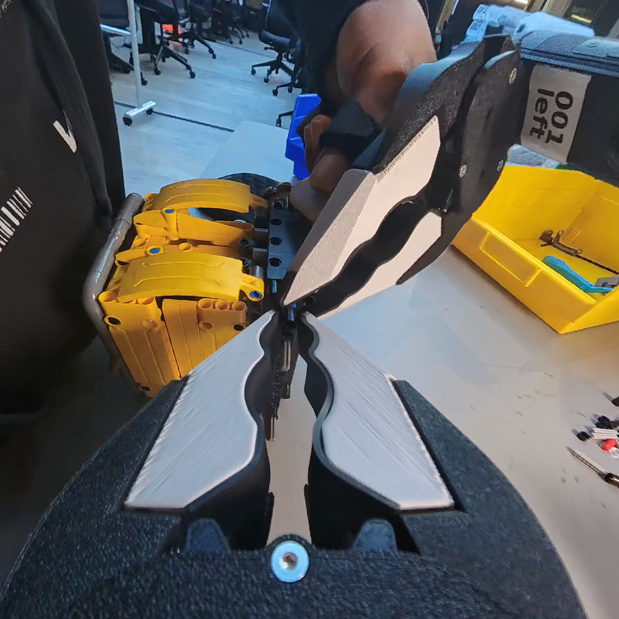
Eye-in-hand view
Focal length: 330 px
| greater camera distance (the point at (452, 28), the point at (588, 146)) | the point at (452, 28) |
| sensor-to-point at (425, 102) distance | 0.145 m |
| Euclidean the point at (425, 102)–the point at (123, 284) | 0.145 m |
